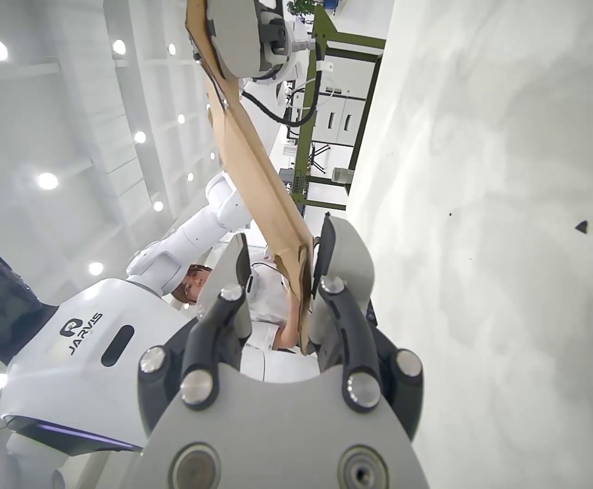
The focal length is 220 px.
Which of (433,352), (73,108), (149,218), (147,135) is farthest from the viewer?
(149,218)

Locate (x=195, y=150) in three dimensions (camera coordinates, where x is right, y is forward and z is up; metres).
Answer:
(-2.604, 5.642, 2.222)

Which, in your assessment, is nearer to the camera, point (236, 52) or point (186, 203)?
point (236, 52)

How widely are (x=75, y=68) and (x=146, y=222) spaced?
113.08 inches

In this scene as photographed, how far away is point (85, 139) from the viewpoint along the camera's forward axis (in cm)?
349.0

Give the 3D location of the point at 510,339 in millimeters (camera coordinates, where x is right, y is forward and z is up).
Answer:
(166, 156, -80)

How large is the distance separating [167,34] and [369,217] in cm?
608.1

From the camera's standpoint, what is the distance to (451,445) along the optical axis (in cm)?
19.3

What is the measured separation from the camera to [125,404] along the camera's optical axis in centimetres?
30.9

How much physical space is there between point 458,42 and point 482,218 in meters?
0.204

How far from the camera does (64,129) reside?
10.535 feet

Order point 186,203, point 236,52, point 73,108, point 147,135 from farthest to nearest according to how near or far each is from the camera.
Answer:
point 186,203
point 147,135
point 73,108
point 236,52

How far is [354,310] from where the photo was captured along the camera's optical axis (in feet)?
0.264

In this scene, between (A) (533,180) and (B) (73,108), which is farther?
(B) (73,108)

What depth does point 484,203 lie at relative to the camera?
0.635 ft

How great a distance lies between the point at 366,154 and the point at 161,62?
5.665m

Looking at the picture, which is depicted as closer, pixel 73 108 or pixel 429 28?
pixel 429 28

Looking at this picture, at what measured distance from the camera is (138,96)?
12.829ft

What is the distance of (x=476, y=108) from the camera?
20.4 centimetres

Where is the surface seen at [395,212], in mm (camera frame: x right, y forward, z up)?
(170, 368, 38)

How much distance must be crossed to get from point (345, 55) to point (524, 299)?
39.73 inches

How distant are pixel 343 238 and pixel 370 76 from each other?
3.718 feet

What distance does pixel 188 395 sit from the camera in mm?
52
